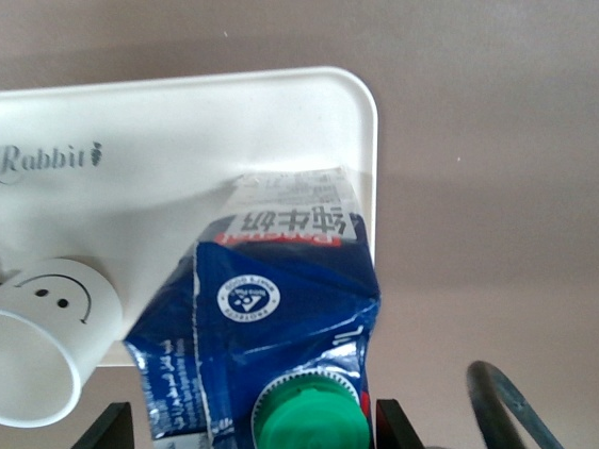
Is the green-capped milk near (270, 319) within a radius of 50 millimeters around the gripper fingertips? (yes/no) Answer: no
